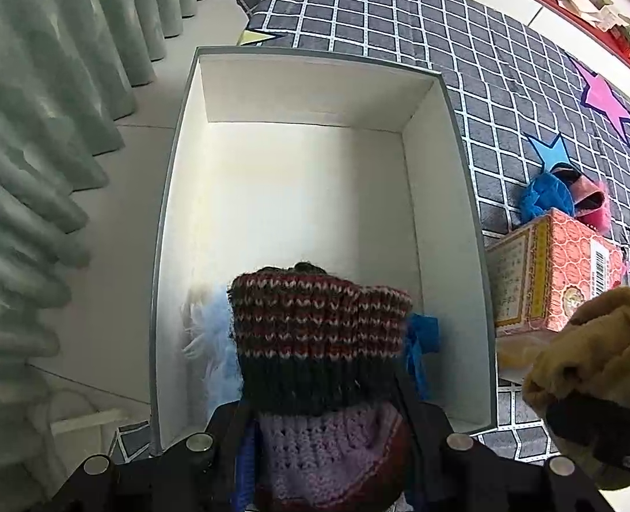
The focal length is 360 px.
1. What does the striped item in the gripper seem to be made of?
Knitted yarn
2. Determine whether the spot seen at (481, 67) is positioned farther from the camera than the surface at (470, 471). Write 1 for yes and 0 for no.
1
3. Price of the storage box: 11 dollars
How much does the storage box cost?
The storage box costs 11 dollars.
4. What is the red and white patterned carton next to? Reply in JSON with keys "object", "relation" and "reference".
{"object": "red and white patterned carton", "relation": "next to", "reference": "large open white box"}
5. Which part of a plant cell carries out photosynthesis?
The chloroplast
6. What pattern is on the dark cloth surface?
A white grid with colourful stars
